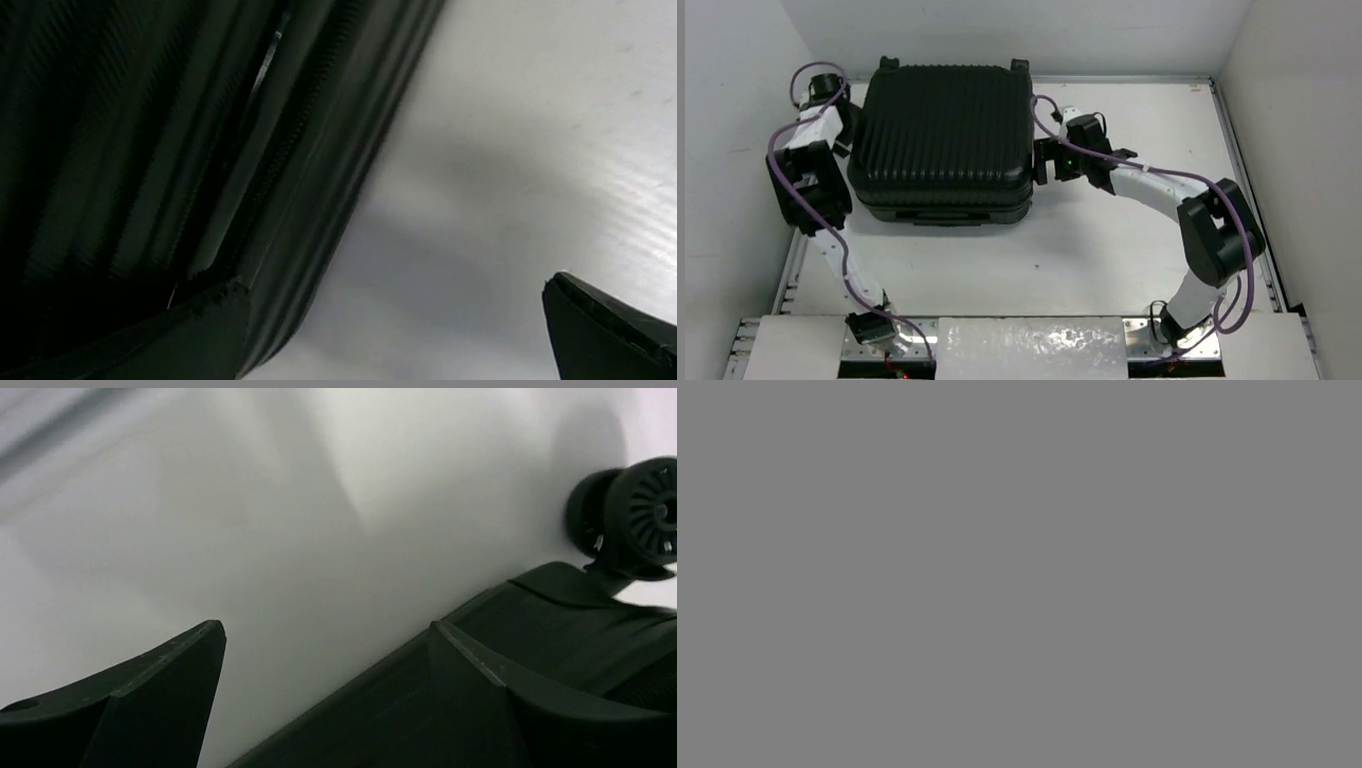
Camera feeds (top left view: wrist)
Operator: need to line the fingers up with the ribbed shell located at (139, 65), which way, left or right?
Robot: Left
Operator: Along the tool's pointing axis, how far past the tip is the ribbed shell located at (139, 65)?
Robot: 0.4 inches
